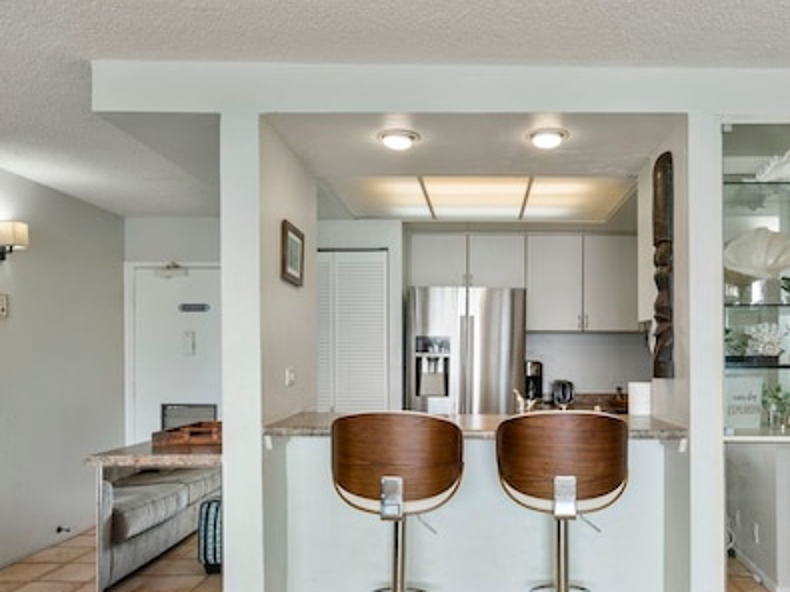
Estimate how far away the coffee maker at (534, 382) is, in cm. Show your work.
Opposite edges: (534, 360), (533, 401)
True size ≈ 31.9 cm
Apparent size = sqrt((534 - 533)^2 + (401 - 360)^2) = 41 px
Focal length ≈ 680 px
Depth = focal length * true size / apparent size = 680 * 31.9 / 41 = 529.1 cm
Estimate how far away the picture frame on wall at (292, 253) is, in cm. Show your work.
Opposite edges: (293, 224), (292, 286)
True size ≈ 26.1 cm
Apparent size = sqrt((293 - 292)^2 + (286 - 224)^2) = 62 px
Depth = focal length * true size / apparent size = 680 * 26.1 / 62 = 286.3 cm
